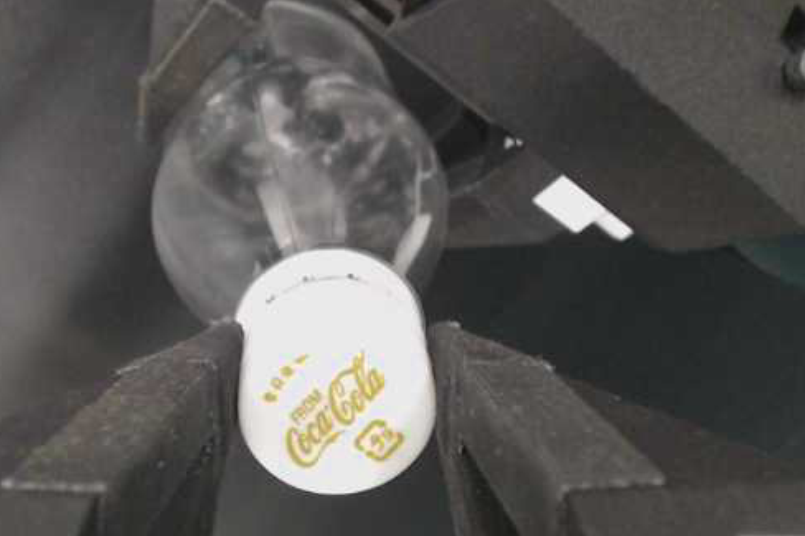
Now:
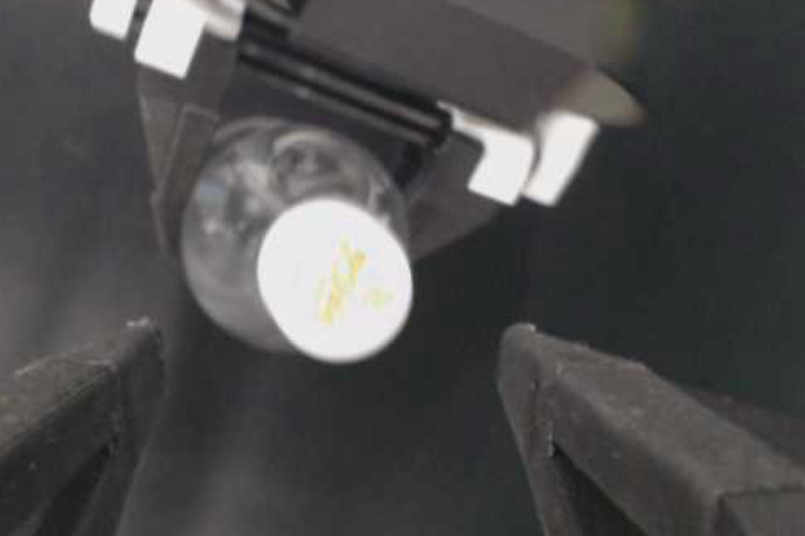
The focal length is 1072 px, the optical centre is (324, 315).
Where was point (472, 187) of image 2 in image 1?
[537, 201]
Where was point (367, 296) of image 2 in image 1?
[368, 434]
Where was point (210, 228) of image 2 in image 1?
[200, 181]
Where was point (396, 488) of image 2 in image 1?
hidden
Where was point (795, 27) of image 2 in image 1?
out of view
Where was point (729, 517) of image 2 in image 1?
on the gripper
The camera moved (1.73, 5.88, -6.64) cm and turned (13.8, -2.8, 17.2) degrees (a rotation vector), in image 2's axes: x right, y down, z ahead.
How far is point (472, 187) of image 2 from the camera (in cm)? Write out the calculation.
Same point in image 1: (537, 201)
Lens distortion: small
With the camera's turn undone = (537, 201) rotated by (-13.8, 2.8, -17.2) degrees = (586, 390)
Parallax in y = 390 - 187 = 203 px
Pixels from centre = 390 - 315 = 75 px
Depth = (focal length * move down - pixels from centre * move ahead) / parallax = (1072 * 5.88 - 75 * (-6.64)) / 203 = (6303.36 - (-498)) / 203 = 6801.36 / 203 = 33.5 cm
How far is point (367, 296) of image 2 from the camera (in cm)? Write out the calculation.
Same point in image 1: (368, 434)
Lens distortion: small
With the camera's turn undone = (368, 434) rotated by (-13.8, 2.8, -17.2) degrees = (500, 677)
Parallax in y = 677 - 296 = 381 px
Pixels from centre = 677 - 315 = 362 px
Depth = (focal length * move down - pixels from centre * move ahead) / parallax = (1072 * 5.88 - 362 * (-6.64)) / 381 = (6303.36 - (-2403.68)) / 381 = 8707.04 / 381 = 22.9 cm
